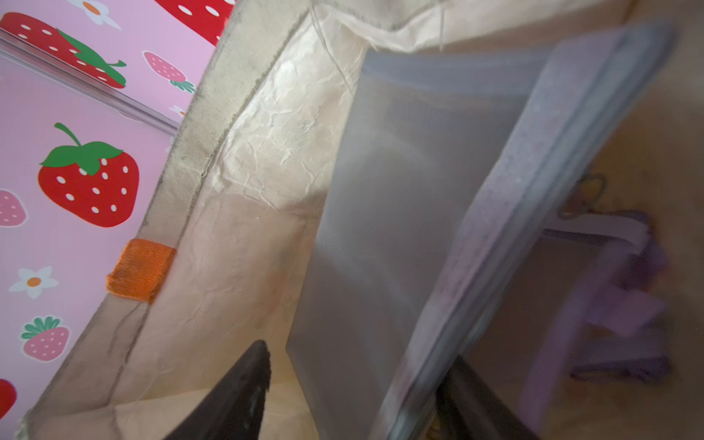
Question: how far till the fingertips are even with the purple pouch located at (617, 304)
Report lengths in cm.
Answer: 2 cm.

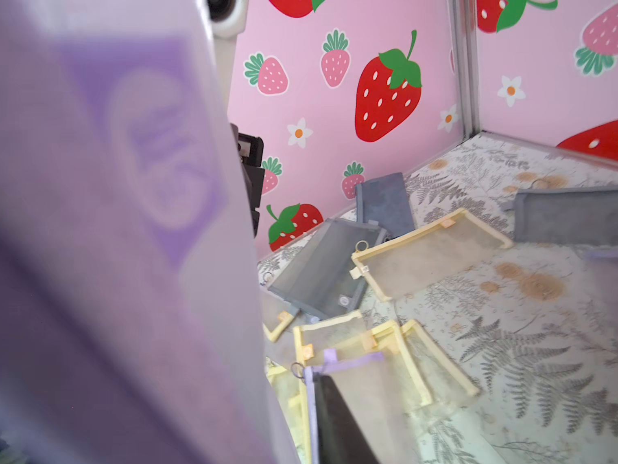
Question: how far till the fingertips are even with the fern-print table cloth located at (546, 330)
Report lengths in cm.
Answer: 19 cm.

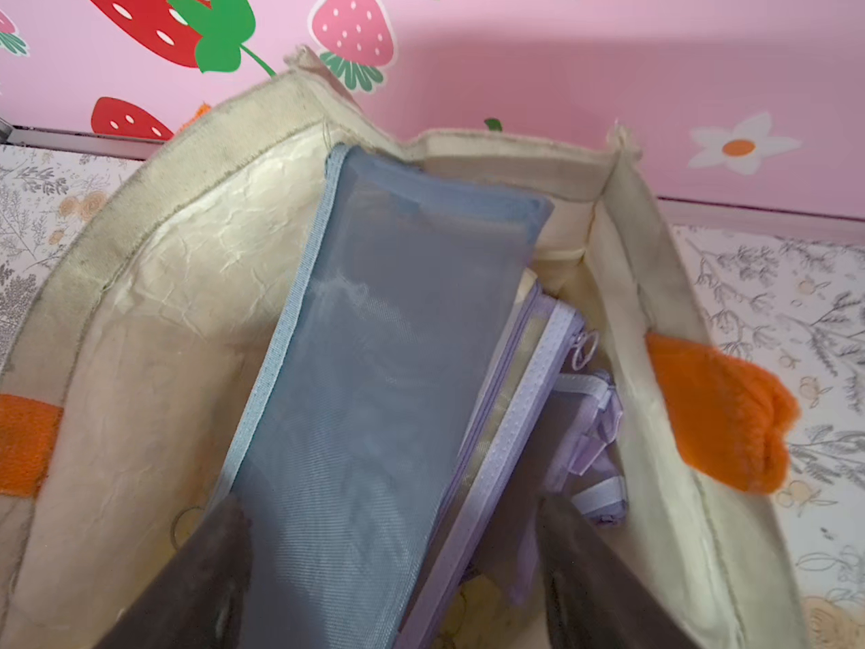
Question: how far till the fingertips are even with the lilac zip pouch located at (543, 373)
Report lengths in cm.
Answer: 12 cm.

